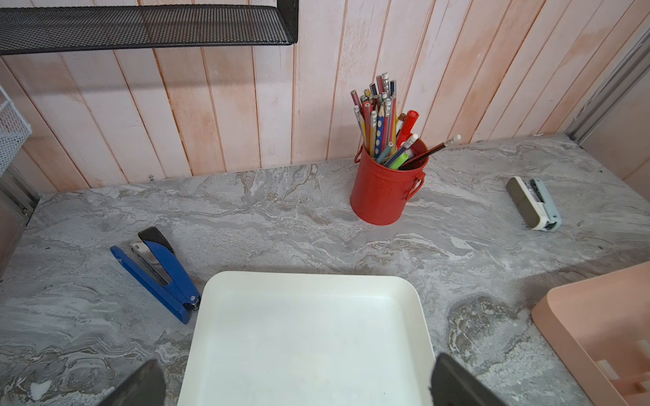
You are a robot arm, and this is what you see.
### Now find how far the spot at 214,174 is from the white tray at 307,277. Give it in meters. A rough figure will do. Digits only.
0.27

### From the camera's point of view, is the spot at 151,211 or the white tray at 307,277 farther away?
spot at 151,211

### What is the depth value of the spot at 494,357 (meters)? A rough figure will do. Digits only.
0.35

